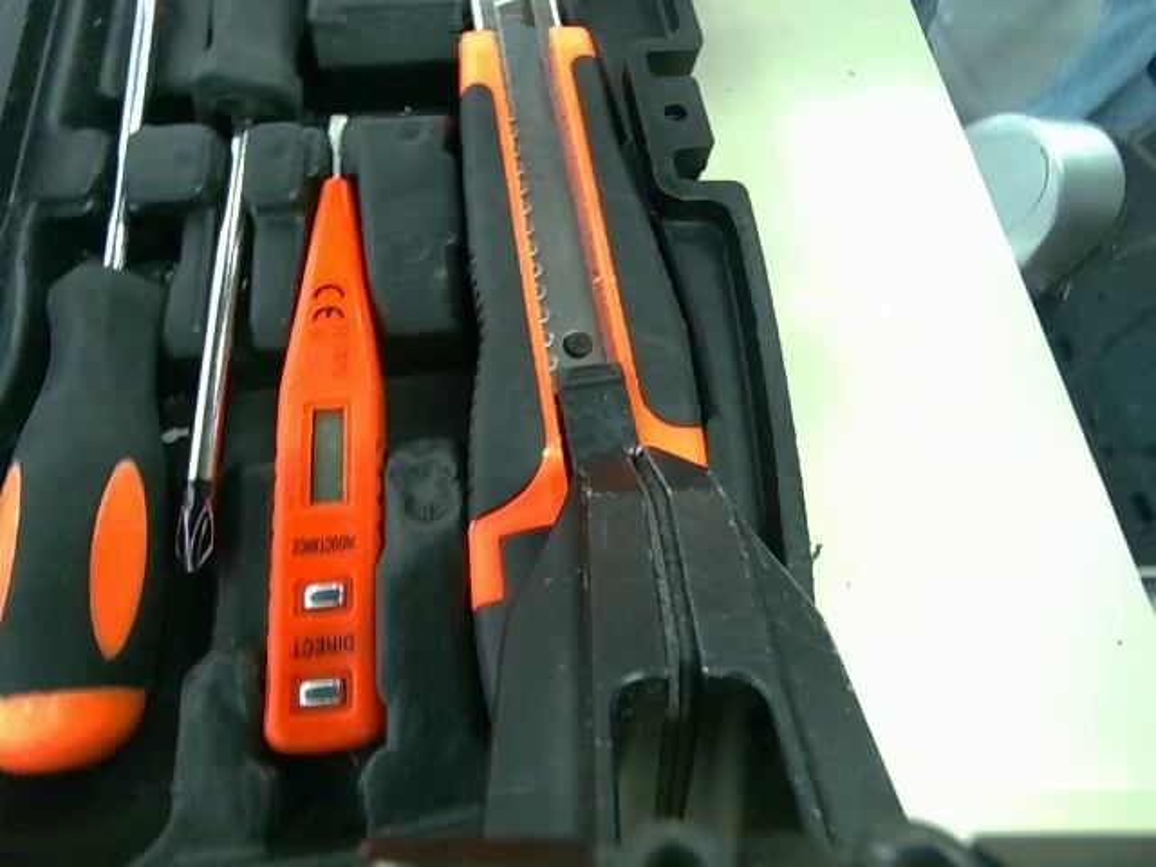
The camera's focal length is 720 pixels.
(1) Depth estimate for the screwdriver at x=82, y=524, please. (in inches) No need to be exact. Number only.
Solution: 4
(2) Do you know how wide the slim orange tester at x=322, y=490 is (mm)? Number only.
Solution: 17
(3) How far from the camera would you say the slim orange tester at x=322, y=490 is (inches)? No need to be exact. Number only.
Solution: 5
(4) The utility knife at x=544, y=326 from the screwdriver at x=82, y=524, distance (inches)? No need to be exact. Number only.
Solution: 3
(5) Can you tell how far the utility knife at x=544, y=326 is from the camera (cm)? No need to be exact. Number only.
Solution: 12
